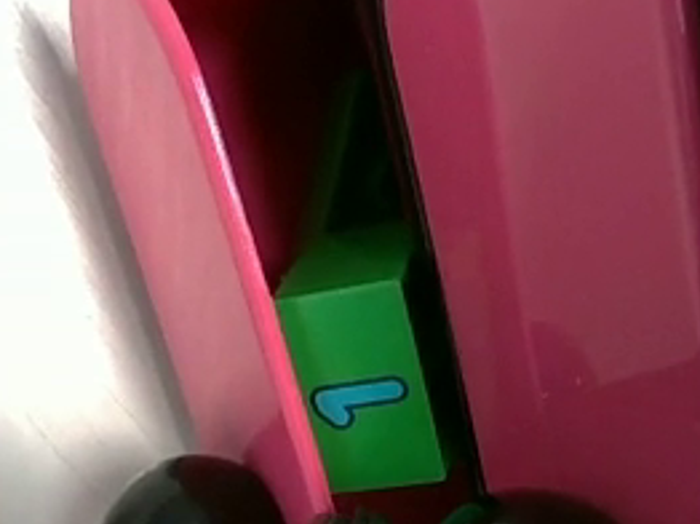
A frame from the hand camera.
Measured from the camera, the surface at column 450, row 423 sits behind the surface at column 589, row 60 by 5.0 cm.
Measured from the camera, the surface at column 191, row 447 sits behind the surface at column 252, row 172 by 3.7 cm.
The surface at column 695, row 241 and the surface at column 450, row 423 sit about 6.4 cm from each other.
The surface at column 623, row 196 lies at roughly 10.2 cm from the camera.
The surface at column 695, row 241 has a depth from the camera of 9.5 cm.
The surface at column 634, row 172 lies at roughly 10.0 cm from the camera.
